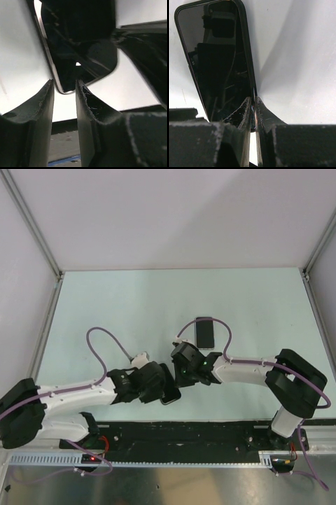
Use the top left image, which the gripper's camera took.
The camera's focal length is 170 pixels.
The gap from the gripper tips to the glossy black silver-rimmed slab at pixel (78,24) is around 2 inches.
